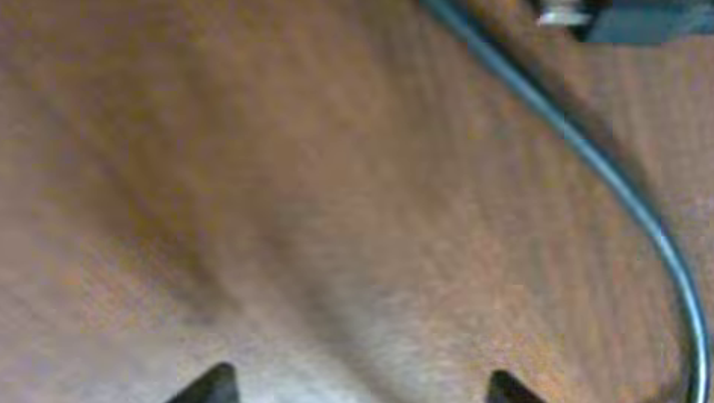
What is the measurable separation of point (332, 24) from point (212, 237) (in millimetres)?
52

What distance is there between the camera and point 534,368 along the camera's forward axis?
0.468ft

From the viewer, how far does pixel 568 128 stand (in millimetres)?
122

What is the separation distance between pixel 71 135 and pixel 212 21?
34 millimetres

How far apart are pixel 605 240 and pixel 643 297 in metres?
0.03

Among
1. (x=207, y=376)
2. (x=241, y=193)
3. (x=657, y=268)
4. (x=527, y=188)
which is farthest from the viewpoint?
(x=657, y=268)

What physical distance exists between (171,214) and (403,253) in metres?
0.05

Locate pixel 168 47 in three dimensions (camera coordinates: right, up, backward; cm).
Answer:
(-3.6, 2.9, -9.6)

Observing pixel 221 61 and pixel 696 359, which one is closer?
pixel 221 61

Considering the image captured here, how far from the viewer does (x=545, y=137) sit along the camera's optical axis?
4.91 inches

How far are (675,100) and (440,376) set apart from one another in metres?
0.10

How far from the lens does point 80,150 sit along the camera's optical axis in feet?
0.32

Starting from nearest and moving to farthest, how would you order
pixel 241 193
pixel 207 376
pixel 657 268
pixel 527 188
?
pixel 207 376, pixel 241 193, pixel 527 188, pixel 657 268

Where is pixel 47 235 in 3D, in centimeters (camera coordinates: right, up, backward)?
(-6.1, -0.7, -9.8)

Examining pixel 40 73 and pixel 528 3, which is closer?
pixel 40 73

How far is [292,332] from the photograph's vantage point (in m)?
0.12

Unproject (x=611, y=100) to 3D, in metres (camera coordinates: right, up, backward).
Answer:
(0.067, 0.026, -0.128)

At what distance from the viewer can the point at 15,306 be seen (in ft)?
0.33

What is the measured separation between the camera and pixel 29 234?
0.10 meters

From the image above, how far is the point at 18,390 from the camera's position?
0.10 m

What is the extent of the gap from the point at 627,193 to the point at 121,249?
127 millimetres

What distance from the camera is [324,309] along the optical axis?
4.68 inches

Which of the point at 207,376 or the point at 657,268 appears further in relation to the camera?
the point at 657,268
